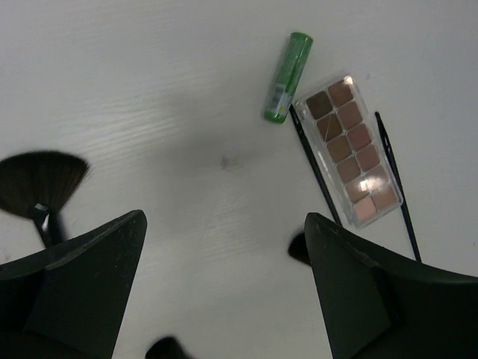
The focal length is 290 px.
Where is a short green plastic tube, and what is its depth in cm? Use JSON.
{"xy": [288, 76], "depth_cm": 22.4}
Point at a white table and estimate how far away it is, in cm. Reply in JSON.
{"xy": [187, 96], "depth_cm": 22.8}
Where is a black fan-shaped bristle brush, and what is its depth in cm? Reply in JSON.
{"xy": [41, 179], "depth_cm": 22.0}
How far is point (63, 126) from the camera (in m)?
0.22
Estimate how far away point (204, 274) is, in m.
0.26
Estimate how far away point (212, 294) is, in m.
0.27
